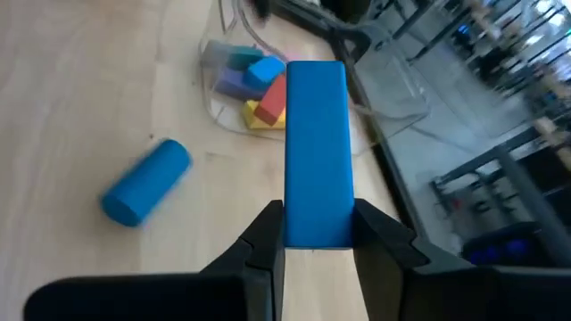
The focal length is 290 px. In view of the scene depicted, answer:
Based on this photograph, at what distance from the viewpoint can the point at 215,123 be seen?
284 mm

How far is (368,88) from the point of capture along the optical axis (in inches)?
19.64

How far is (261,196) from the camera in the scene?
270 millimetres

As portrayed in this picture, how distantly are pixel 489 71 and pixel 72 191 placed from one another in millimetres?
4963

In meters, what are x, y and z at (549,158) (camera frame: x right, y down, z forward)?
(1.876, -0.023, 2.063)

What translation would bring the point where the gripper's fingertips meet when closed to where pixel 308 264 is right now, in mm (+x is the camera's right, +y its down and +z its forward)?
(7, 74, 150)

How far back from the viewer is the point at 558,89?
3462 millimetres

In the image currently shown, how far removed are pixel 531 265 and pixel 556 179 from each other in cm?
67.7

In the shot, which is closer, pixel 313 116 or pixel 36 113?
pixel 313 116

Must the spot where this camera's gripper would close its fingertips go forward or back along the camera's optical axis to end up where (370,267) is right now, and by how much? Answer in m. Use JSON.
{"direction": "back", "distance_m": 0.024}

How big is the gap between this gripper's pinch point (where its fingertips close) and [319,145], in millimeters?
25

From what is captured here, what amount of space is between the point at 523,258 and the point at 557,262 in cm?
15.9

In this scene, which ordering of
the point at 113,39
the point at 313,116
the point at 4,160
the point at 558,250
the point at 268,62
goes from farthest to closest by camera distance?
the point at 558,250
the point at 268,62
the point at 113,39
the point at 4,160
the point at 313,116

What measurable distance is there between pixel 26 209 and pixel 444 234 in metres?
2.397

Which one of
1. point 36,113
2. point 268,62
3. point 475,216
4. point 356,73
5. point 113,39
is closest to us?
point 36,113

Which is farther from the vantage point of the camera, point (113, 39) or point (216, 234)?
point (113, 39)

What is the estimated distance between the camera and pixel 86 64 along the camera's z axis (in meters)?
0.238

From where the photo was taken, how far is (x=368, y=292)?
0.087m

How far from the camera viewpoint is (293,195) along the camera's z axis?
98 mm

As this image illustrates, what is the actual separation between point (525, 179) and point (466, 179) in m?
0.661

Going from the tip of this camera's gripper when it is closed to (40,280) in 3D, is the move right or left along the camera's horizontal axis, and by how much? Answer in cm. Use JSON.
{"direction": "left", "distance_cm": 4.1}

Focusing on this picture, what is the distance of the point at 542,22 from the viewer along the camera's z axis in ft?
11.688

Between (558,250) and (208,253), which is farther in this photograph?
(558,250)

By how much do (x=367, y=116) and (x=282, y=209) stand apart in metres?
0.283

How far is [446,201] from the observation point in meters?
2.414

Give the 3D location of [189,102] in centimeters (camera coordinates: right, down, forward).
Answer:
(-9.5, -5.6, 27.9)

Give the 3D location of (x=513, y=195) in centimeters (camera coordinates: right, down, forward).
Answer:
(182.4, 27.7, 232.3)
